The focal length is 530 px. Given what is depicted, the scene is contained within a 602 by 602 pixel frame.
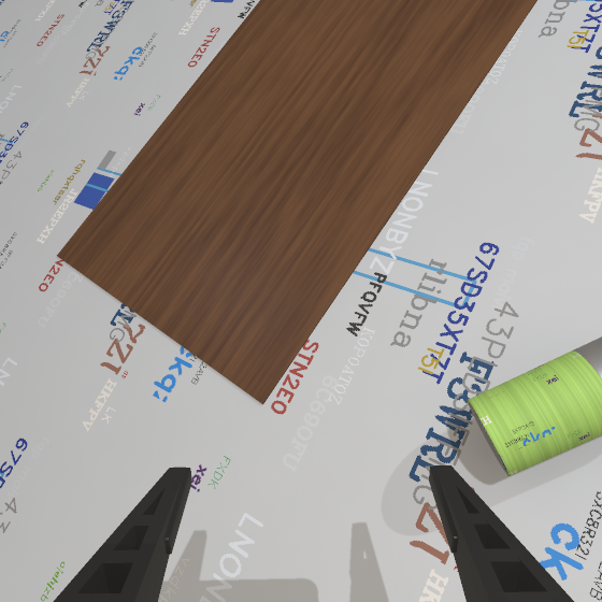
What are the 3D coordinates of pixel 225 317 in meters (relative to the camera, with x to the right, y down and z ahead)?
(-0.043, 0.010, 0.304)

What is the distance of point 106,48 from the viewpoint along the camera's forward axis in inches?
18.43

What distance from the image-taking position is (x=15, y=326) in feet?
1.19

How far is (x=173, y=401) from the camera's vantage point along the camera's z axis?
29.4cm

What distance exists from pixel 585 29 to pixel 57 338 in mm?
367

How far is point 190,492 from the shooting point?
0.879ft

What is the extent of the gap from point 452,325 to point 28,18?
1.787 ft

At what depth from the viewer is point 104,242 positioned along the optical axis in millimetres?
365

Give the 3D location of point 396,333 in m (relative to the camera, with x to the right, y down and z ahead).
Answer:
(0.047, 0.016, 0.265)

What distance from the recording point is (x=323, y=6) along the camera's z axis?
15.25 inches

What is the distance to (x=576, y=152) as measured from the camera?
271 mm

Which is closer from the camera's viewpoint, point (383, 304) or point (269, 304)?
point (383, 304)

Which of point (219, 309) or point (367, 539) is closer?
point (367, 539)

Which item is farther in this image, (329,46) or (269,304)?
(329,46)

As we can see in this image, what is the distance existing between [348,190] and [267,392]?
126 millimetres

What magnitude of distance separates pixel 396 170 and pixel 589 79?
11.2cm

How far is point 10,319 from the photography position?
367 mm

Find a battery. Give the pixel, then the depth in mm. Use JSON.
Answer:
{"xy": [543, 410], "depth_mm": 197}
